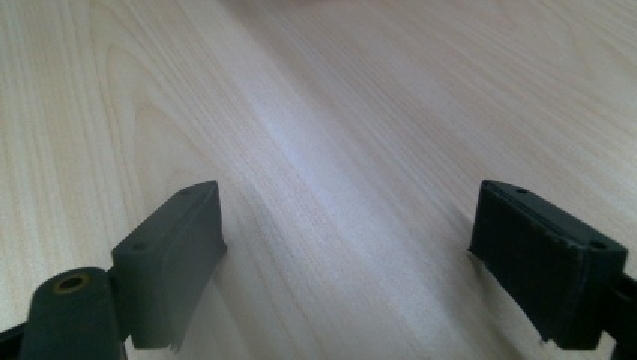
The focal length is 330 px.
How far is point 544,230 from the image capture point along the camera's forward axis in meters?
0.074

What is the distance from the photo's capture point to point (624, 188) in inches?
5.89

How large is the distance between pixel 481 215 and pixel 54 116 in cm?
20.7

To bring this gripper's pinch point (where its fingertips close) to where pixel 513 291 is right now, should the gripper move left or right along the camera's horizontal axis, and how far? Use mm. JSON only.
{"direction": "right", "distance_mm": 43}

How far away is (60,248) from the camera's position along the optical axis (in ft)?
0.442

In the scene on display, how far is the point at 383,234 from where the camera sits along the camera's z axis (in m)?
0.138

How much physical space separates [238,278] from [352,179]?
0.215 feet

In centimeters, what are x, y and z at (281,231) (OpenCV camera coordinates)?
(-1.5, 2.2, 13.8)

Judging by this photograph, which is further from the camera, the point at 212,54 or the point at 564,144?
the point at 212,54

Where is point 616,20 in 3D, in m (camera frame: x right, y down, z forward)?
(0.195, -0.104, 0.212)

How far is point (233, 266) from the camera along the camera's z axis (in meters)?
0.131

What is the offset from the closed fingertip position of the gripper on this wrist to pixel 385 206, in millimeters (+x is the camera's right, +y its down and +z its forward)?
(21, 5, 32)

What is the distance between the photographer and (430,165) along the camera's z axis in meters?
0.156

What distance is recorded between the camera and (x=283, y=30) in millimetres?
207

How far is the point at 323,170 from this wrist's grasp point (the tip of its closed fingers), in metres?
0.044

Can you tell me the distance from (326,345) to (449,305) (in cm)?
4.9

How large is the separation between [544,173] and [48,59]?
28.0 centimetres

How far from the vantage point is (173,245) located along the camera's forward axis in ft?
0.227

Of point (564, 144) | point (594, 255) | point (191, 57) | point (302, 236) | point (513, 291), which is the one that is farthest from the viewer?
point (191, 57)

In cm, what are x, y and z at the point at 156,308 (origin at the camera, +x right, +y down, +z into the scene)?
(-3.3, 2.6, 6.6)

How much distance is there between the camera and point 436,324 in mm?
120

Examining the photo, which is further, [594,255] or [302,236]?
[302,236]

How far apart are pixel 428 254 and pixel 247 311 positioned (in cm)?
7.5

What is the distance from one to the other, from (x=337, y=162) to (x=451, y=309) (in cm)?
7.8

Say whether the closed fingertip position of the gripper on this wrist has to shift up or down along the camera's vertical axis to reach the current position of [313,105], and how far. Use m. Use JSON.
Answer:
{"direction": "up", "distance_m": 0.046}

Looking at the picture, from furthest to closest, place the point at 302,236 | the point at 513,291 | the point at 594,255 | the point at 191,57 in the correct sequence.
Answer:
the point at 191,57
the point at 302,236
the point at 513,291
the point at 594,255

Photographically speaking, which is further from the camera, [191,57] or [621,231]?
[191,57]
